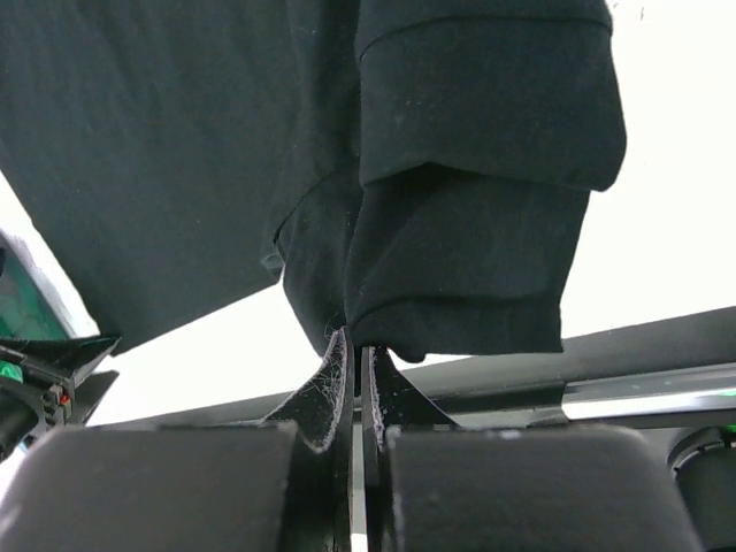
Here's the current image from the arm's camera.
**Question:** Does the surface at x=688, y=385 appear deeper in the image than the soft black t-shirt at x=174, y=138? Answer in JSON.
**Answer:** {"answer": false}

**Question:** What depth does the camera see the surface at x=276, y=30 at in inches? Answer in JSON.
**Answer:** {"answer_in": 9.4}

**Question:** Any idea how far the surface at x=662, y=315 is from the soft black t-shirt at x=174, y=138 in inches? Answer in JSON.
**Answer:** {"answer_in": 12.6}

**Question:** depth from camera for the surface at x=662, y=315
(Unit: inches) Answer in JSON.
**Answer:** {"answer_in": 7.8}

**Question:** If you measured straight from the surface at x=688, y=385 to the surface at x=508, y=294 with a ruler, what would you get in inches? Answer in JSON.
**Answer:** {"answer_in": 4.9}

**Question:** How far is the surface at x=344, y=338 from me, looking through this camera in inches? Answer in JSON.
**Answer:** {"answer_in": 5.3}

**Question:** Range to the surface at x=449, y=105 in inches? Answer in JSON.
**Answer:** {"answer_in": 5.6}

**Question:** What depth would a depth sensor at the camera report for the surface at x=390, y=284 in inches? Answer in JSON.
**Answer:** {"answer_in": 5.8}

